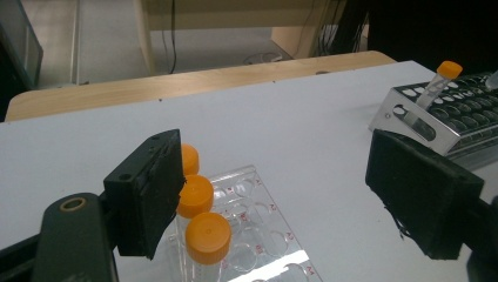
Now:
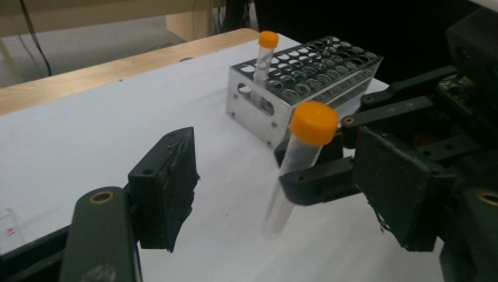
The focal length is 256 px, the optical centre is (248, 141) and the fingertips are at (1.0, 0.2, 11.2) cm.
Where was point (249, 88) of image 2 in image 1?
[403, 111]
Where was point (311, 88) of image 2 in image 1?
[479, 123]
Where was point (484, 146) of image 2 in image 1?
out of view
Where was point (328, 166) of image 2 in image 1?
out of view
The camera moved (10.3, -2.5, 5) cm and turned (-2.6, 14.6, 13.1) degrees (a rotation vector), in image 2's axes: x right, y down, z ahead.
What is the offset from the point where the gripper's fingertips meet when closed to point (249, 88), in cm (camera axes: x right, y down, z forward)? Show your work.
Match in image 1: (403, 111)
Lens distortion: small
Corrected for the turn = (403, 111) rotated by (2.6, -14.6, -13.1) degrees = (315, 79)
Disparity in x = 315 − 249 = 66 px
Pixels from centre = 315 − 248 = 67 px
Depth = (focal length × move right − pixels from centre × move ahead) / disparity = (256 × 10.3 − 67 × 5) / 66 = (2636.8 − 335) / 66 = 2301.8 / 66 = 34.9 cm
Right of the camera = (x − centre x) × depth / focal length = (249 − 248) × 34.9 / 256 = 0.1 cm
Down from the camera = (y − centre y) × depth / focal length = (88 − 141) × 34.9 / 256 = -7.2 cm
From the fingertips = (right, down, depth) − fingertips = (0.1, -7.2, 34.9) − (1.0, 0.2, 11.2) = (-0.9, -7.4, 23.7) cm
Would closing now pinch that exact spot? no
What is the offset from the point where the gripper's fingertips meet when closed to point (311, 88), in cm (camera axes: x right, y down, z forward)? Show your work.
Match in image 1: (479, 123)
Lens distortion: small
Corrected for the turn = (479, 123) rotated by (2.6, -14.6, -13.1) degrees = (374, 78)
Disparity in x = 374 − 311 = 63 px
Pixels from centre = 374 − 248 = 126 px
Depth = (focal length × move right − pixels from centre × move ahead) / disparity = (256 × 10.3 − 126 × 5) / 63 = (2636.8 − 630) / 63 = 2006.8 / 63 = 31.9 cm
Right of the camera = (x − centre x) × depth / focal length = (311 − 248) × 31.9 / 256 = 7.9 cm
Down from the camera = (y − centre y) × depth / focal length = (88 − 141) × 31.9 / 256 = -6.6 cm
From the fingertips = (right, down, depth) − fingertips = (7.9, -6.6, 31.9) − (1.0, 0.2, 11.2) = (6.9, -6.8, 20.7) cm
Would closing now pinch that exact spot? no
